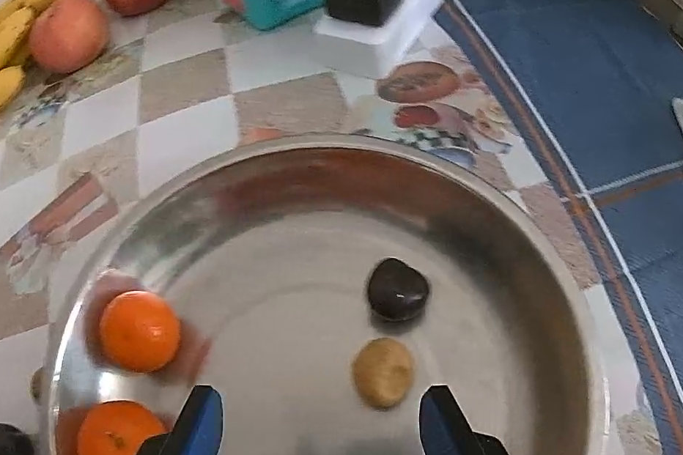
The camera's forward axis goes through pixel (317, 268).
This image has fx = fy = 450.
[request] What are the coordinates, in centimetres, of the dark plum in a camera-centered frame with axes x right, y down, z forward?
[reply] [3.3, 0.4, 18.3]
